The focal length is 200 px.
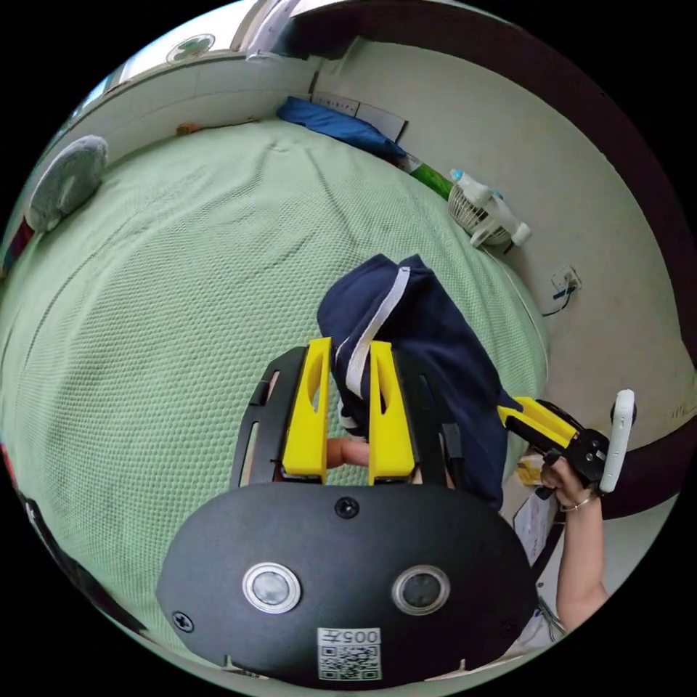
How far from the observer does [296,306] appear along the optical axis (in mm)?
241

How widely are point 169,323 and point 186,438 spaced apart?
5.38 inches

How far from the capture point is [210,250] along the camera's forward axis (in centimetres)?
23.3

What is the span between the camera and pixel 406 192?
49.3 centimetres

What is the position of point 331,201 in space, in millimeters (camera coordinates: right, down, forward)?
(-40, -318, 354)

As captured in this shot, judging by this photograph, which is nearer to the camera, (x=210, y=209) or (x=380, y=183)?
(x=210, y=209)

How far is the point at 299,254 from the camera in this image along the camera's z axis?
0.891 ft

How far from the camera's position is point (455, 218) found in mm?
499

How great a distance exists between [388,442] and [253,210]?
1.318ft

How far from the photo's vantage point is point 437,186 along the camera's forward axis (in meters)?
0.620

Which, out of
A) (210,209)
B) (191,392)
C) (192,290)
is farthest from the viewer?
(210,209)

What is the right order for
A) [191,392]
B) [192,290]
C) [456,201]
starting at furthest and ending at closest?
[456,201]
[192,290]
[191,392]

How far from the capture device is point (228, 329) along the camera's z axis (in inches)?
8.10

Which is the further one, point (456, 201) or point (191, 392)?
point (456, 201)

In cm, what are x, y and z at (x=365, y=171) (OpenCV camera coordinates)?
(4.7, -56.3, 47.8)

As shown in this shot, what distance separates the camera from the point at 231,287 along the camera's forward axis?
0.223m

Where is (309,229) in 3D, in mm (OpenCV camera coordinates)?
(-68, -210, 300)

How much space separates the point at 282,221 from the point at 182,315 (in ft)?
0.729

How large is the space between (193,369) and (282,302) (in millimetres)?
129

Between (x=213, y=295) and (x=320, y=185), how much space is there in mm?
363

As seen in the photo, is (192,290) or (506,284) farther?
(506,284)

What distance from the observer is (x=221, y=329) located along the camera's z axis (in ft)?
0.666

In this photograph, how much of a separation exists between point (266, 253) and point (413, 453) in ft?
0.975
